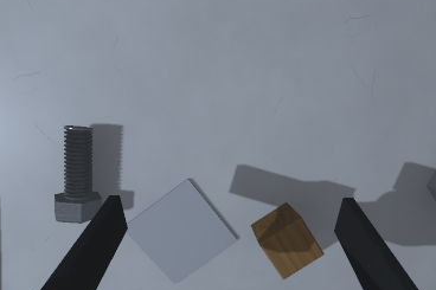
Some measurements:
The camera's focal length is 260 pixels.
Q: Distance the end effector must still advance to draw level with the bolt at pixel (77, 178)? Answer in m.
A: About 0.037m along the axis.
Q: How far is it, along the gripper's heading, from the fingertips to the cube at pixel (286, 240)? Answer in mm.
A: About 25mm along the axis.
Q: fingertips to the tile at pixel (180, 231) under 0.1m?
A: yes
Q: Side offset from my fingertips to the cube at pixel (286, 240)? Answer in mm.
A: Should be 35mm right.
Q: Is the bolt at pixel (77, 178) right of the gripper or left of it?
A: Confirmed: left.
